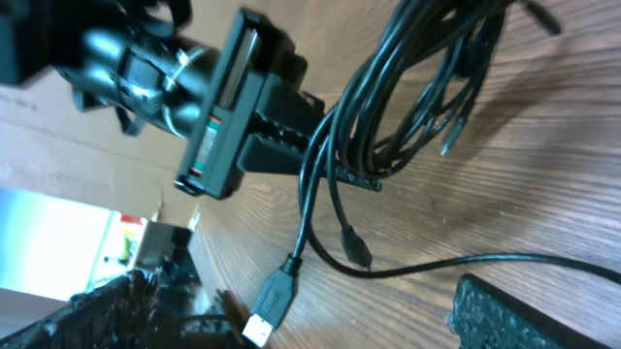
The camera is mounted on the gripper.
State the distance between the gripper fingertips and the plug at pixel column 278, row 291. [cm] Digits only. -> 6.7
